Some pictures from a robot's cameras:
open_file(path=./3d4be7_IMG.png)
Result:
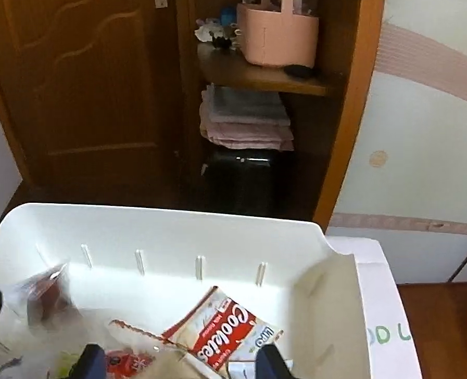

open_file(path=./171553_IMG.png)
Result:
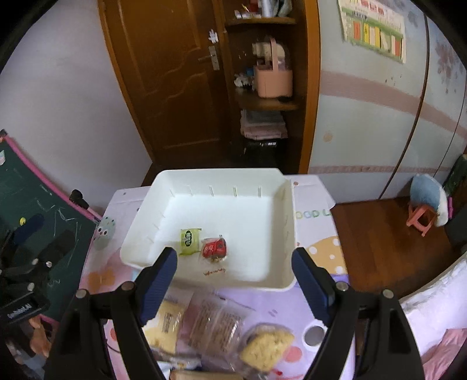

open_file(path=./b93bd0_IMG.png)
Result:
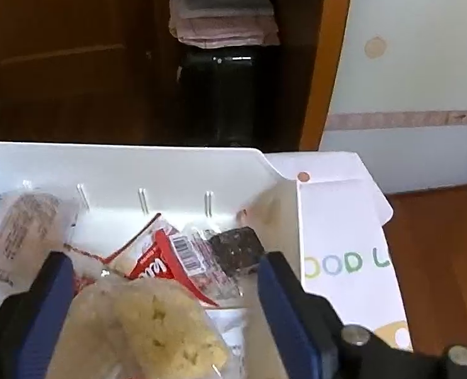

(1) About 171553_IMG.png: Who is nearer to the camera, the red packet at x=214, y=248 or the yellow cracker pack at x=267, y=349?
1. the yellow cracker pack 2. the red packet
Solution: 1. the yellow cracker pack
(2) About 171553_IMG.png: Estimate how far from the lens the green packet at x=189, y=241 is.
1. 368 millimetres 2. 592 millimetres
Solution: 1. 368 millimetres
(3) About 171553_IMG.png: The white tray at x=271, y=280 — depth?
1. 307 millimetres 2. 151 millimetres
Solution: 1. 307 millimetres
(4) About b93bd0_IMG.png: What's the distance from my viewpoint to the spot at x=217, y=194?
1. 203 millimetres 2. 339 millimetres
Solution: 2. 339 millimetres
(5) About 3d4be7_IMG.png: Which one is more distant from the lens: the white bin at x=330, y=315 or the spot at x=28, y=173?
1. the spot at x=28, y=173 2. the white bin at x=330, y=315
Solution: 1. the spot at x=28, y=173
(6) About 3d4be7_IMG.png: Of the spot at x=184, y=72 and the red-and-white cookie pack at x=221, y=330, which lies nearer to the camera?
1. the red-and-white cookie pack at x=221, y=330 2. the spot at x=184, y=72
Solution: 1. the red-and-white cookie pack at x=221, y=330
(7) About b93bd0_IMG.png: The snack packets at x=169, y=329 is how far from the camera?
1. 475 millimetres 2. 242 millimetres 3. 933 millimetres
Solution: 2. 242 millimetres
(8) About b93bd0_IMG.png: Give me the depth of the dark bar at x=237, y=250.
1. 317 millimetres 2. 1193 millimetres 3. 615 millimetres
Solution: 1. 317 millimetres
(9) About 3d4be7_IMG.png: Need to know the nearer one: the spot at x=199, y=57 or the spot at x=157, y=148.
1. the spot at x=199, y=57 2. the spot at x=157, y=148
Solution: 1. the spot at x=199, y=57
